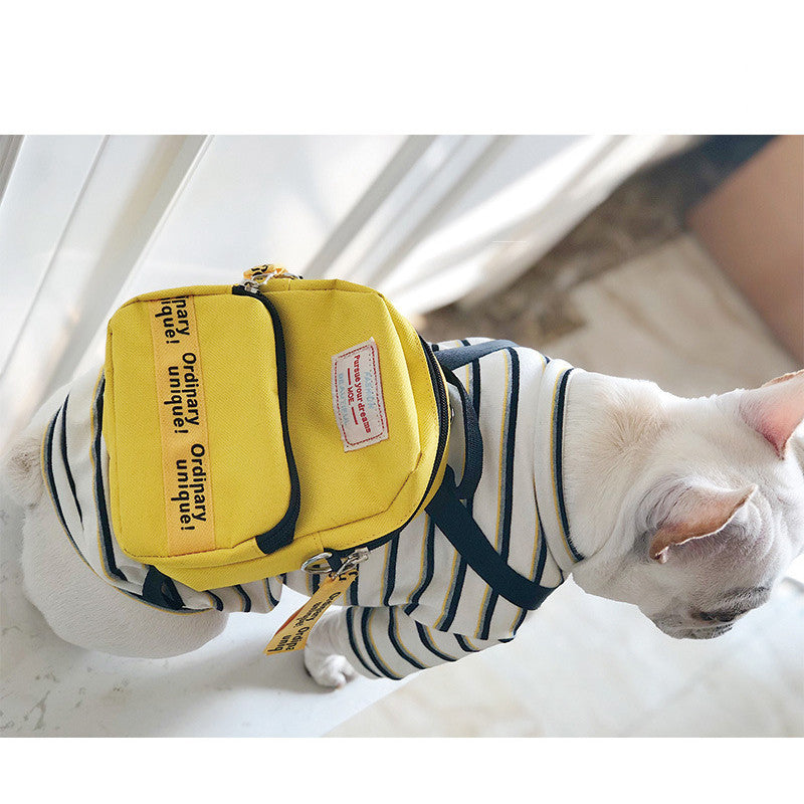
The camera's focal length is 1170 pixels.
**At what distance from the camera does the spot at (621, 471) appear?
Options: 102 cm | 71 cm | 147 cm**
71 cm

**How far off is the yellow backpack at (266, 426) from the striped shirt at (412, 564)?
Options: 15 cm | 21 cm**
15 cm

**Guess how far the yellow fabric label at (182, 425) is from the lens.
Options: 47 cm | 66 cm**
66 cm

